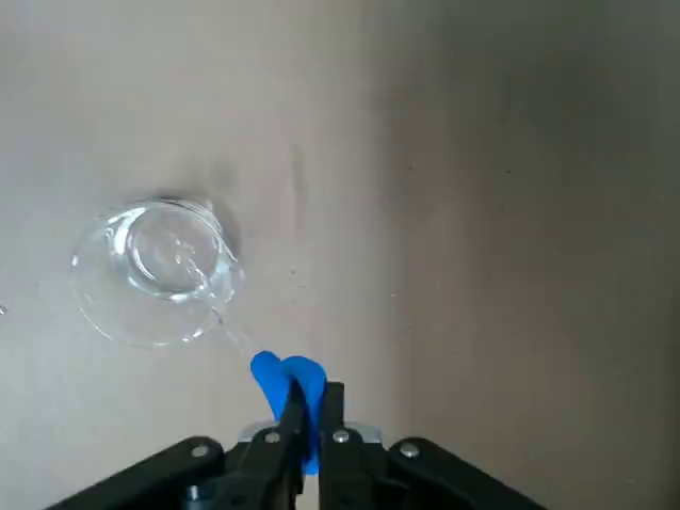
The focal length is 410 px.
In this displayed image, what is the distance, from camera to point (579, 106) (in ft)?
1.527

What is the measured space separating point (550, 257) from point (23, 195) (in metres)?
0.527

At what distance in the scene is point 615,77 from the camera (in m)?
0.475

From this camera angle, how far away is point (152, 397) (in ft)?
1.235

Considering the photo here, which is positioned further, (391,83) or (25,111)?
(391,83)

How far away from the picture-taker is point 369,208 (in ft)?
1.343

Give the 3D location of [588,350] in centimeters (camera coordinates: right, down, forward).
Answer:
(32.4, 12.4, 53.1)

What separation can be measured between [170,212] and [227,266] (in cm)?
6.8

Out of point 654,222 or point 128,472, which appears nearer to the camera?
point 128,472

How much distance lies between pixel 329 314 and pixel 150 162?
214mm

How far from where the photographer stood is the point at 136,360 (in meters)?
0.367

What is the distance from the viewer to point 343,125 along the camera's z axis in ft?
1.275

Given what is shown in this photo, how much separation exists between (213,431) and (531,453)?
15.89 inches

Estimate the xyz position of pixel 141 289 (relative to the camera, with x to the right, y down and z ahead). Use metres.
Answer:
(-0.173, 0.030, 0.358)

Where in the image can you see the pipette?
(284,392)

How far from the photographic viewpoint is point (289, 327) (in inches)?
15.92

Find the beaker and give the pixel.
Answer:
[154,270]

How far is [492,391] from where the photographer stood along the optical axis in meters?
0.494

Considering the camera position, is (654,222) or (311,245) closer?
(311,245)
